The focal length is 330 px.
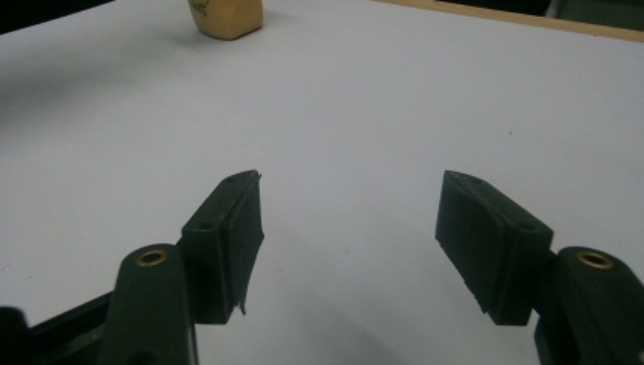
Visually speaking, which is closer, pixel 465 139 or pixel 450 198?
pixel 450 198

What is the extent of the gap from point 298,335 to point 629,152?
21.5cm

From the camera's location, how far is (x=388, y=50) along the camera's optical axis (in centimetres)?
31.5

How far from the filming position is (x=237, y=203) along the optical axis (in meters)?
0.084

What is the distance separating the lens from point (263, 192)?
0.195 meters

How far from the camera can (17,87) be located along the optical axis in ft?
1.031

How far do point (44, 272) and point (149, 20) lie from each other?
1.223 ft

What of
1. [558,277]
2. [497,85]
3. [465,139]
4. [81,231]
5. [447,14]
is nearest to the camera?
[558,277]

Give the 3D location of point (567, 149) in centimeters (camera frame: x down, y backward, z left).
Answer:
(-2.1, -20.0, -15.1)

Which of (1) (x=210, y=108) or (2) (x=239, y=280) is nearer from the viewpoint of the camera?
(2) (x=239, y=280)

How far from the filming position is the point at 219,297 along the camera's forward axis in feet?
0.244

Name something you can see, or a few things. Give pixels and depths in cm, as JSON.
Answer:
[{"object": "cup", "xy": [225, 17], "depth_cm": 34.1}]

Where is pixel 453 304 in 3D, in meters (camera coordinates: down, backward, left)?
(0.052, -0.140, -0.057)

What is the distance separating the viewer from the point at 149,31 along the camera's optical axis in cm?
39.9

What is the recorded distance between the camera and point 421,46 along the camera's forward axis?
0.316 m

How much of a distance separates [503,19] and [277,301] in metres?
0.407

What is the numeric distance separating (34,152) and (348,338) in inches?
10.23

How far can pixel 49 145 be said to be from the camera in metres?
0.246
